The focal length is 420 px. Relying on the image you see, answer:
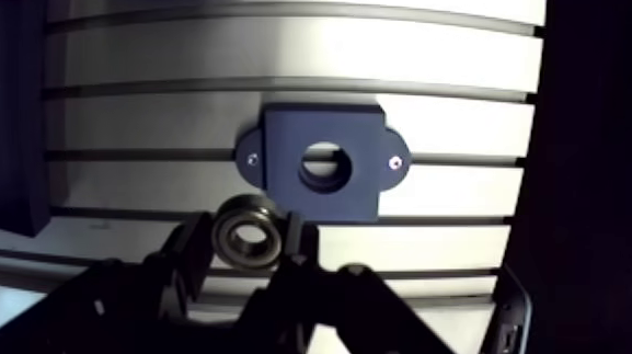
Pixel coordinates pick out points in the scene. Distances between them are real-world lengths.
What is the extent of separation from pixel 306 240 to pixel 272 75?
0.146m

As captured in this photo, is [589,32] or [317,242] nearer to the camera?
[317,242]

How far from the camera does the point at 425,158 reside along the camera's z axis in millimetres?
299

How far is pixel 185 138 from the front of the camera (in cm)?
28.5

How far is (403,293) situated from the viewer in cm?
33.8

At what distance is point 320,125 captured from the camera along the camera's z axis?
25.8cm

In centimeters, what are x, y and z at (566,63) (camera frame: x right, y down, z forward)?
(82.7, -38.3, 117.4)

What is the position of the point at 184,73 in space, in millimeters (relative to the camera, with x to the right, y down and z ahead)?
(-89, -70, 268)

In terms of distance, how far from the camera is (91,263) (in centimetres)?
32.7

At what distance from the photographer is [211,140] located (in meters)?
0.286

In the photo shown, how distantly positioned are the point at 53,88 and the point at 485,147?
329 mm

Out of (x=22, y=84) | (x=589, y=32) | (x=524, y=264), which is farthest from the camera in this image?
(x=524, y=264)

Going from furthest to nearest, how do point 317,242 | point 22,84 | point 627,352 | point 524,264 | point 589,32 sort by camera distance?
1. point 627,352
2. point 524,264
3. point 589,32
4. point 22,84
5. point 317,242

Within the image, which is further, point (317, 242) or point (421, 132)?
point (421, 132)

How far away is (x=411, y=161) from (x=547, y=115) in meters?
1.209

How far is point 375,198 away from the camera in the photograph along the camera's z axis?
276 mm

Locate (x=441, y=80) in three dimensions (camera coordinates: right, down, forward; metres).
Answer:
(0.085, -0.066, 0.271)

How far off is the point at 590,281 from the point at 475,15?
1.760m

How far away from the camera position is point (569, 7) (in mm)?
1103

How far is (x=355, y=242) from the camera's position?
12.51 inches

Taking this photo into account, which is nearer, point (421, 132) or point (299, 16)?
point (299, 16)

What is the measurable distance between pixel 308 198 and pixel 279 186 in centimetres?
2.0

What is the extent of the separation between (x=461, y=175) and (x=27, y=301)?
1.349 feet
